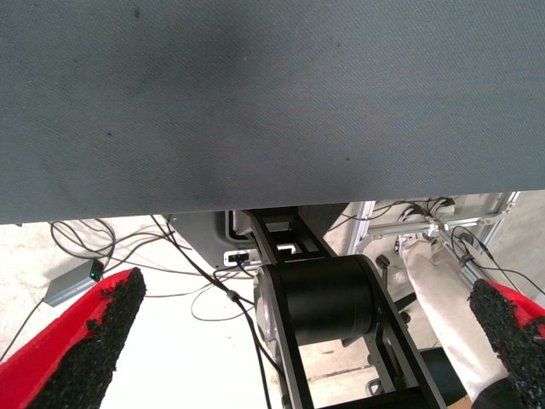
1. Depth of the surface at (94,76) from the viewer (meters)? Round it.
About 0.12 meters.
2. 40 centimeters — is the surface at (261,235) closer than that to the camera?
No.
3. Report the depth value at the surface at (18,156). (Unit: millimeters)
About 127 millimeters.
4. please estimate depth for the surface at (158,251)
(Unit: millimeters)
About 1287 millimeters.
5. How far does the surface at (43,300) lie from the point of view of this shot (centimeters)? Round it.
About 121 centimeters.
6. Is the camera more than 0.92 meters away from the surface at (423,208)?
Yes.
